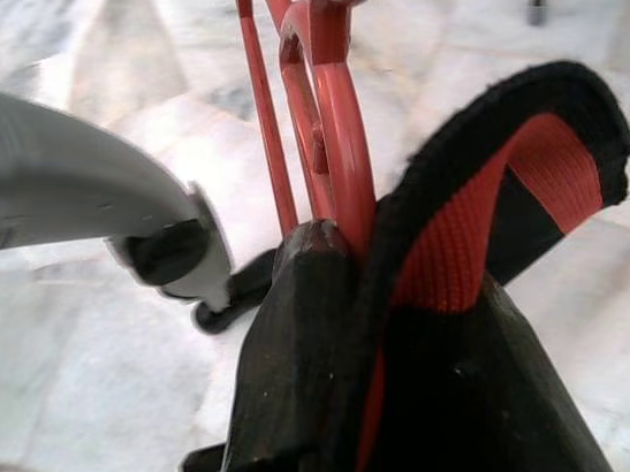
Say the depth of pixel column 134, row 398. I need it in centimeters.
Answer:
79.2 cm
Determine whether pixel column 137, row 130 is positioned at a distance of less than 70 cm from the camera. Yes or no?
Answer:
no
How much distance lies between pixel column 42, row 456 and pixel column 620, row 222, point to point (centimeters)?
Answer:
104.8 cm
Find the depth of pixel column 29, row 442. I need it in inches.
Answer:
32.0 in
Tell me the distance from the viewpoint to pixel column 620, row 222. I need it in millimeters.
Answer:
744 mm
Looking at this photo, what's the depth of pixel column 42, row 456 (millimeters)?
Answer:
799 mm
